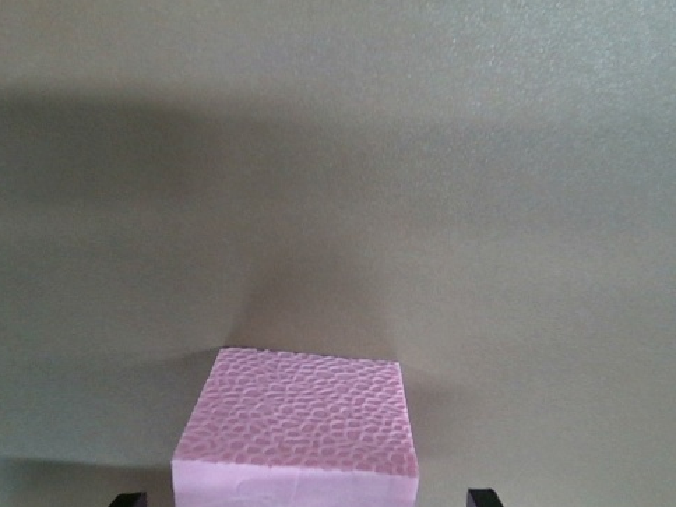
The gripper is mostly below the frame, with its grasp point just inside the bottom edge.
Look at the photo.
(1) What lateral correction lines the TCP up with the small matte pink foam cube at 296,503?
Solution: 0.1cm left
